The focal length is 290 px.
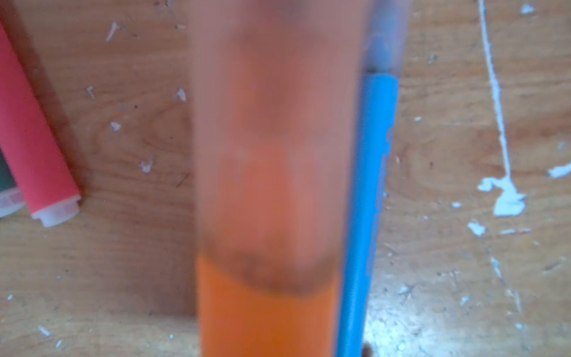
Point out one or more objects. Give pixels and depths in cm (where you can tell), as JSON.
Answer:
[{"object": "blue pen", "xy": [366, 226], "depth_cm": 9.6}, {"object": "orange pen", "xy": [266, 340], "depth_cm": 6.6}, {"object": "clear cap", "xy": [278, 90]}]

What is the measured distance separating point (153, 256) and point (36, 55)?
0.082 m

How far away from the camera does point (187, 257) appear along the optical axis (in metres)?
0.109

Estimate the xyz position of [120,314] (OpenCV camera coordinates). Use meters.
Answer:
(-0.064, 0.049, 0.110)

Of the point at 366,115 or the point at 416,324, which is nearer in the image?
the point at 366,115

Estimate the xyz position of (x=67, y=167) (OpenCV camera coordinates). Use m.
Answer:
(-0.079, -0.004, 0.097)

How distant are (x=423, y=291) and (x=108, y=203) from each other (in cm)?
12.1

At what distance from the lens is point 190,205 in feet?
0.349

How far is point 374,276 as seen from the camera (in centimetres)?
11.5

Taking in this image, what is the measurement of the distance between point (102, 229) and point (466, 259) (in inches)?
5.29

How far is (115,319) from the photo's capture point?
0.110 meters

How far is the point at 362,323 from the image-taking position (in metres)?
0.101

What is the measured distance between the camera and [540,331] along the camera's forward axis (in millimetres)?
121

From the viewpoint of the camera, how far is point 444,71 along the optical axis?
10.7 centimetres

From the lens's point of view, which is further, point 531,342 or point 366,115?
point 531,342

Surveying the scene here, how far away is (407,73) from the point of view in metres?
0.106

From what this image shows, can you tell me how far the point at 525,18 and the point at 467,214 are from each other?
0.065 metres
